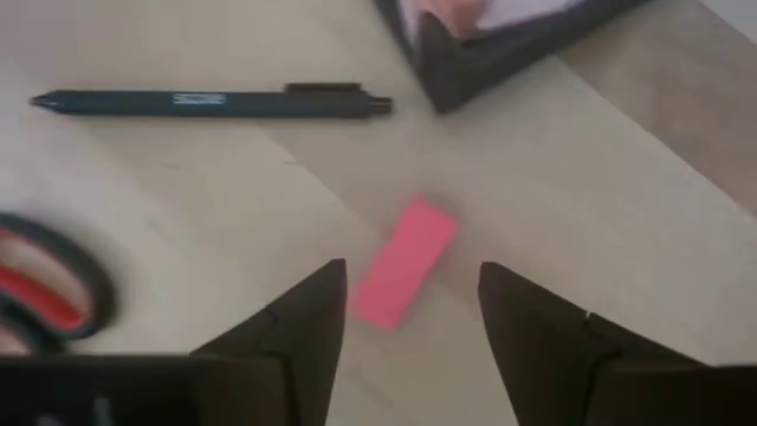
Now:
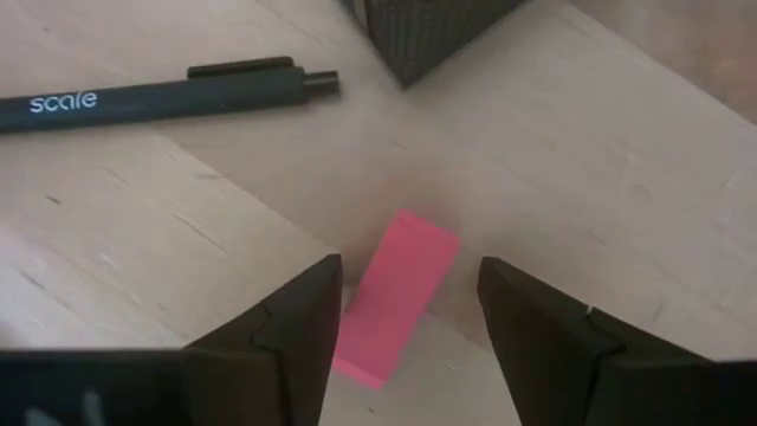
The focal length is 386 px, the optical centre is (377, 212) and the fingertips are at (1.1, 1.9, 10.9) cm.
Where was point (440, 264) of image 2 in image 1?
[445, 241]
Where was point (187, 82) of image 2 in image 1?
[286, 94]
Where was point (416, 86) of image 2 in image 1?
[449, 115]
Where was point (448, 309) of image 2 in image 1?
[446, 280]
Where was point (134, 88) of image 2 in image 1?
[246, 94]
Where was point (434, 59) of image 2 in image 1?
[464, 98]
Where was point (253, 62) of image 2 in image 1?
[334, 84]
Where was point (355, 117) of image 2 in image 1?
[401, 132]
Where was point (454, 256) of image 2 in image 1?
[453, 236]
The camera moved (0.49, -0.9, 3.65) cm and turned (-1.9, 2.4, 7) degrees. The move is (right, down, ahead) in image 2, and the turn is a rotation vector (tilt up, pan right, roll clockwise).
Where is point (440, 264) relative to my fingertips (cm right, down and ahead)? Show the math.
Same point in image 1: (445, 241)
Lens distortion: small
With the camera's turn undone = (445, 241) rotated by (1.9, -2.4, -7) degrees = (431, 221)
Parallax in y = 221 - 264 = -43 px
Pixels from centre = 221 - 212 = 9 px
Depth = (focal length * move down - pixels from centre * move ahead) / parallax = (386 * (-0.9) - 9 * 3.65) / (-43) = (-347.4 - 32.85) / (-43) = -380.25 / (-43) = 8.8 cm
Right of the camera = (x - centre x) * depth / focal length = (440 - 377) * 8.8 / 386 = 1.4 cm
Down from the camera = (y - centre y) * depth / focal length = (264 - 212) * 8.8 / 386 = 1.2 cm
From the fingertips = (right, down, depth) - fingertips = (1.4, 1.2, 8.8) - (1.1, 1.9, 10.9) = (0.3, -0.7, -2.1) cm
Between the fingers? maybe
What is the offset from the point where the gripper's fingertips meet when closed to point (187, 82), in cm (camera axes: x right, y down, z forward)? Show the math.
Same point in image 1: (286, 94)
Lens distortion: small
With the camera's turn undone = (286, 94) rotated by (1.9, -2.4, -7) degrees = (253, 92)
Parallax in x = 253 - 187 = 66 px
Pixels from centre = 253 - 377 = -124 px
Depth = (focal length * move right - pixels from centre * move ahead) / parallax = (386 * 0.49 - (-124) * 3.65) / 66 = (189.14 - (-452.6)) / 66 = 641.74 / 66 = 9.7 cm
Right of the camera = (x - centre x) * depth / focal length = (187 - 377) * 9.7 / 386 = -4.8 cm
Down from the camera = (y - centre y) * depth / focal length = (82 - 212) * 9.7 / 386 = -3.3 cm
From the fingertips = (right, down, depth) - fingertips = (-4.8, -3.3, 9.7) - (1.1, 1.9, 10.9) = (-5.9, -5.2, -1.2) cm
Between the fingers? no
